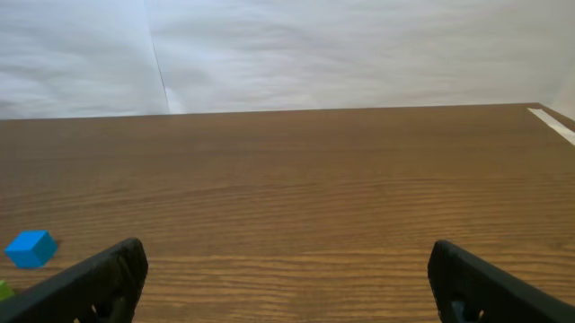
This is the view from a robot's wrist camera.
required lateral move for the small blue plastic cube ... Left
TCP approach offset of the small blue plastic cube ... 0.142 m
